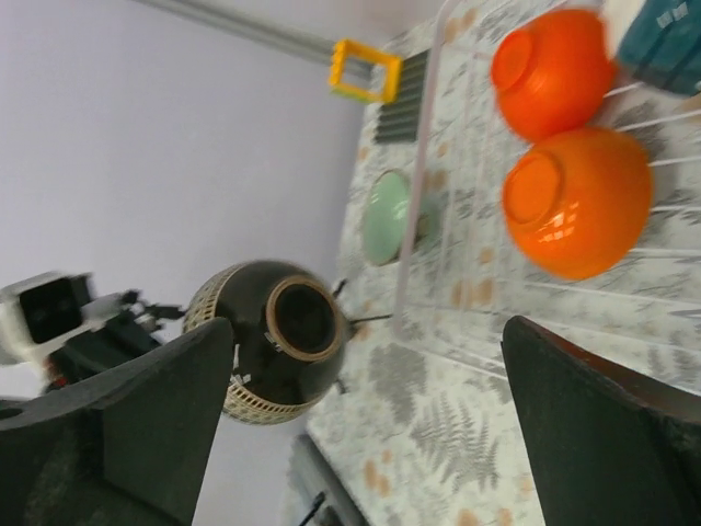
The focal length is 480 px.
| the spot at (333, 82) depth from viewpoint | 0.695 m |
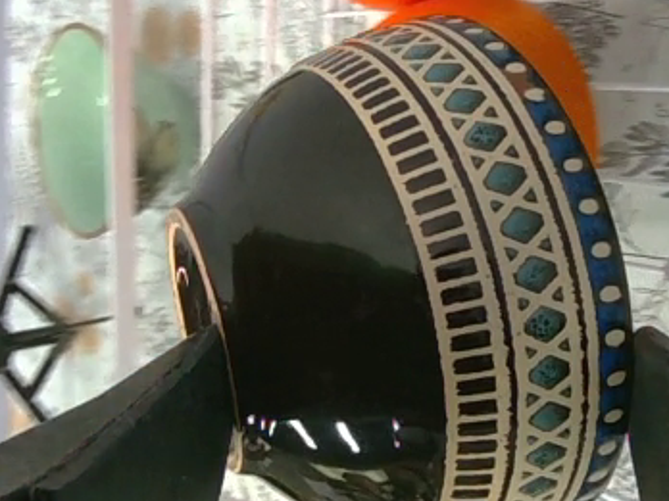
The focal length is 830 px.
| the spot at (395, 123) depth from viewpoint | 0.133 m |
